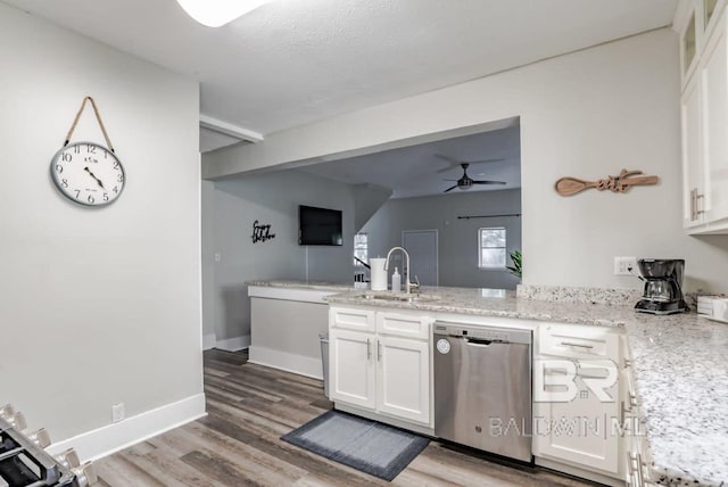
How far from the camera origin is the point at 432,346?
236 centimetres

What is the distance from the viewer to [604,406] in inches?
74.2

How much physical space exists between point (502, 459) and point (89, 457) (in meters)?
2.41

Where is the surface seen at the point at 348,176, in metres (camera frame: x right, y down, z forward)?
(-0.26, -1.12, 6.37)

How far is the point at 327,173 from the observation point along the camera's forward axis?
239 inches

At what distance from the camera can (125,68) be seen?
242 cm

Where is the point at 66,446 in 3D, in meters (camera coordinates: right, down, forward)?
(-1.66, 1.13, 2.11)

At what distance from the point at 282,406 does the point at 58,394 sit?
4.74 feet

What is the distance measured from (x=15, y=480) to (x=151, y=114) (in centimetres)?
242

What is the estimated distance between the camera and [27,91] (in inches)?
79.4

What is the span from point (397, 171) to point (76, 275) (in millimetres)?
4637

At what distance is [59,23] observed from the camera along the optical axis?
210 centimetres

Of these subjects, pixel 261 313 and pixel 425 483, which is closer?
pixel 425 483

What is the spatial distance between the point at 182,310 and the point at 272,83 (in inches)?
70.1

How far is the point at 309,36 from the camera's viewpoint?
2203mm

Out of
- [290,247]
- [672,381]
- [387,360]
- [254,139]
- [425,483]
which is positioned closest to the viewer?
[672,381]

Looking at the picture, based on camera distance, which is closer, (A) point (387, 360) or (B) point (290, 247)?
(A) point (387, 360)

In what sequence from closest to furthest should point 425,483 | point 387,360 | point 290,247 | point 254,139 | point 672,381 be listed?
point 672,381 → point 425,483 → point 387,360 → point 254,139 → point 290,247

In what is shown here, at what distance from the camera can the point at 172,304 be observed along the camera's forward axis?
2652mm

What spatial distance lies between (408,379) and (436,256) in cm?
665

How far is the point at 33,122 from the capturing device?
2.04 m

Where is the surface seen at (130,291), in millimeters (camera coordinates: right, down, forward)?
(-1492, 308, 2422)

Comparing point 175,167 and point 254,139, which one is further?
point 254,139
